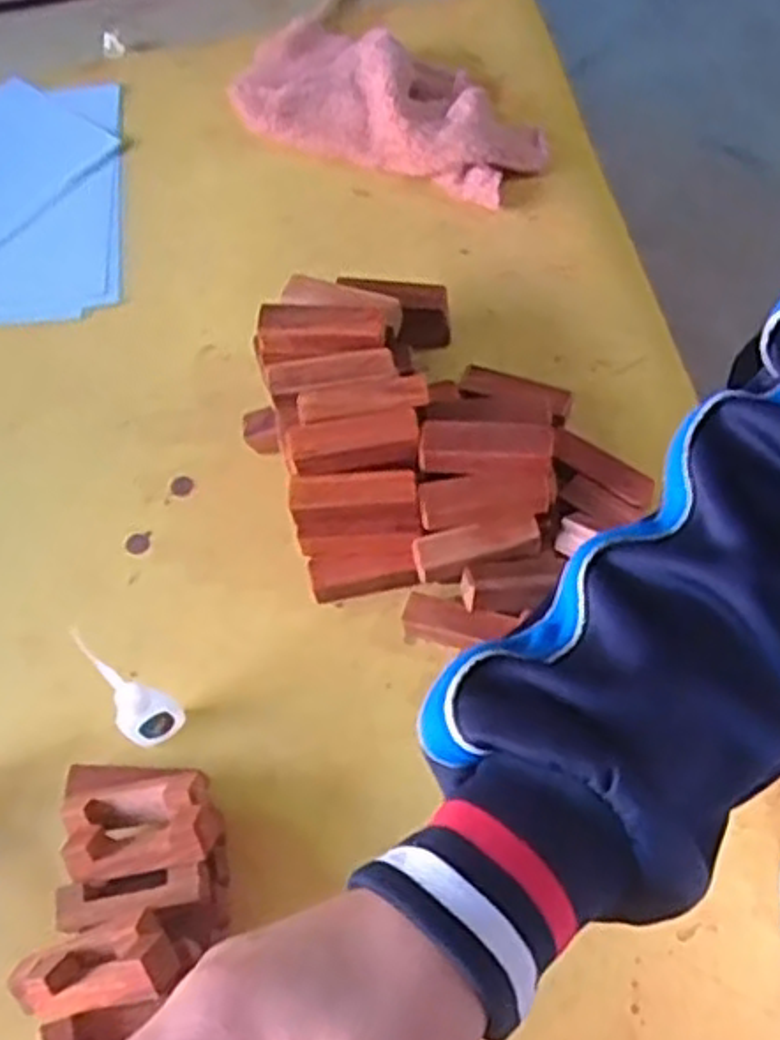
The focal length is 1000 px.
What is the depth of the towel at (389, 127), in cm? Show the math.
Endpoints: (247, 66), (548, 160)
Physical span ≈ 25.3 cm
Span in pixels = √((548 − 247)² + (160 − 66)²) = 315 px
Depth = focal length × physical span ÷ span in pixels = 1000 × 25.3 ÷ 315 = 80.3 cm
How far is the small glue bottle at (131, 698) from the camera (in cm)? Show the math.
Endpoints: (73, 640), (186, 716)
Physical span ≈ 7.7 cm
Span in pixels = √((186 − 73)² + (716 − 640)²) = 136 px
Depth = focal length × physical span ÷ span in pixels = 1000 × 7.7 ÷ 136 = 56.6 cm
